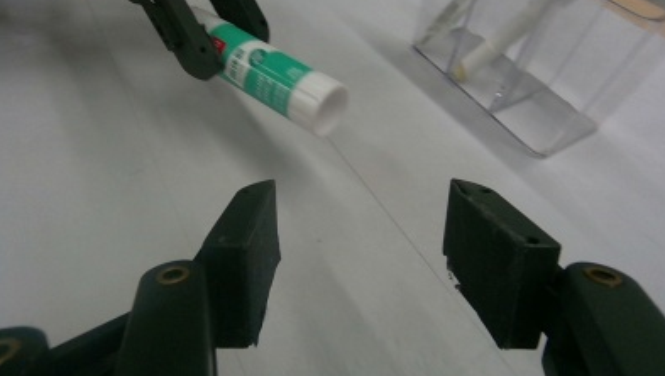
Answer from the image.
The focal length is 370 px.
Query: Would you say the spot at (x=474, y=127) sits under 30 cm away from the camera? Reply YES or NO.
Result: YES
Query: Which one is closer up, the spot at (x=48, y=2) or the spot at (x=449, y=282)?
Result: the spot at (x=449, y=282)
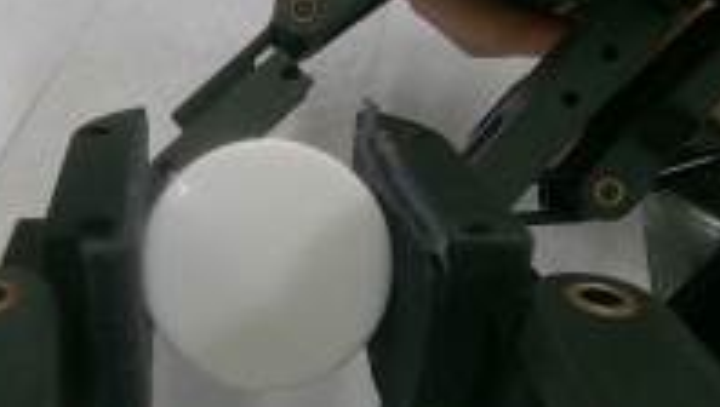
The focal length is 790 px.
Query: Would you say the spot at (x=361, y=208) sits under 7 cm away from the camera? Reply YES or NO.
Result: NO
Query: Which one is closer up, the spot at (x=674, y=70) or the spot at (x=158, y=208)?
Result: the spot at (x=158, y=208)
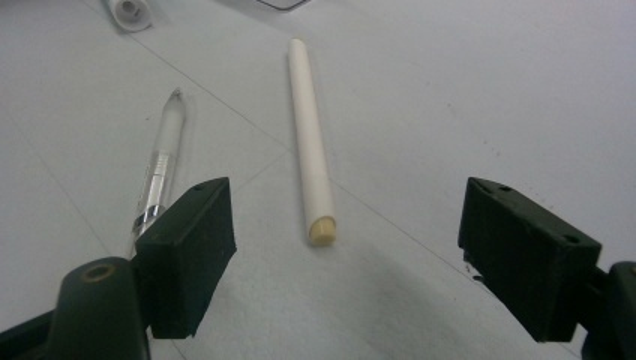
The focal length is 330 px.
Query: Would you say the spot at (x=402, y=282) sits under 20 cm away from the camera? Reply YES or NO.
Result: YES
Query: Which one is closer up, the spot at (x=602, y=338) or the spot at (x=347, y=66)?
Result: the spot at (x=602, y=338)
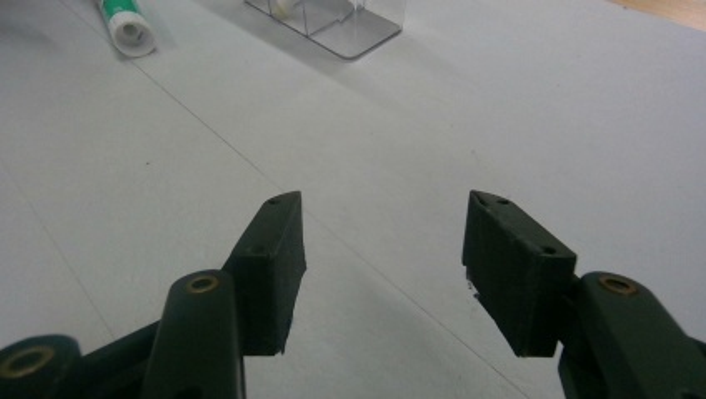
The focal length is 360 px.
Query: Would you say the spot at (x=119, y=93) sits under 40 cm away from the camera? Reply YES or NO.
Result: YES
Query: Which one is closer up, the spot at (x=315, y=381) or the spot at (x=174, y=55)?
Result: the spot at (x=315, y=381)
